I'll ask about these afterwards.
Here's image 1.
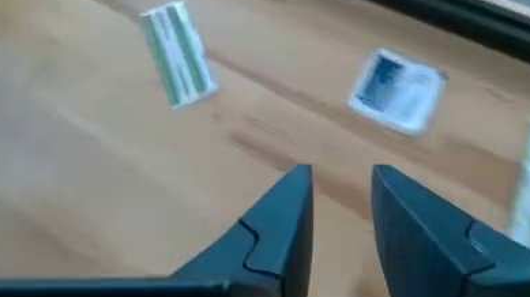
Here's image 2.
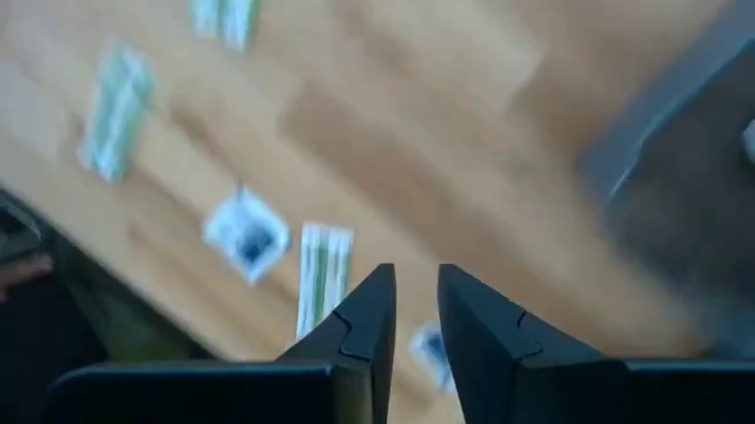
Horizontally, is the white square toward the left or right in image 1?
right
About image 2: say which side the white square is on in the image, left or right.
left
